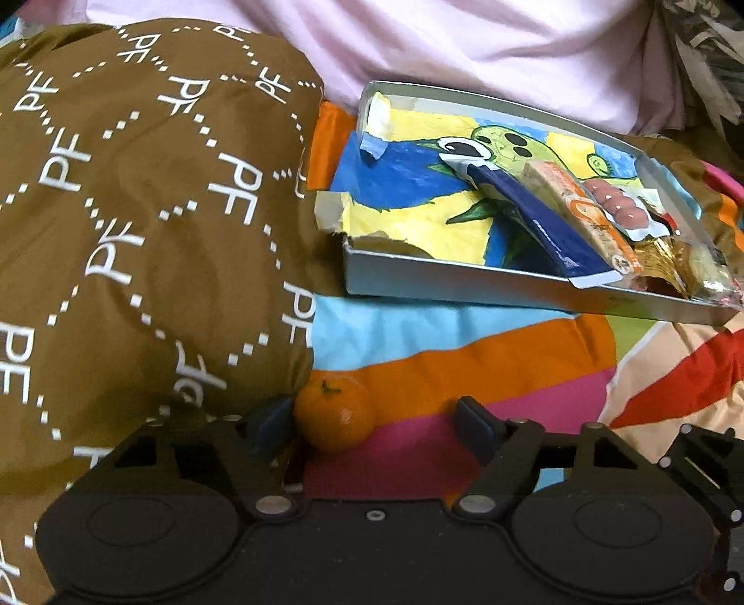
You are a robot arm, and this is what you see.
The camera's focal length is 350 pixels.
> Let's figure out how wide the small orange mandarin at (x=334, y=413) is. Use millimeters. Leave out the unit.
36
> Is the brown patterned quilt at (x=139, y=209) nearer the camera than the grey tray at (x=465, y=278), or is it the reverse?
brown patterned quilt
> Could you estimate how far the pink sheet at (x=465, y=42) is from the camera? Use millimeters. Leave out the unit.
276
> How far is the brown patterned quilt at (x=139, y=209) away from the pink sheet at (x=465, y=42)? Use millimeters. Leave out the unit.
356
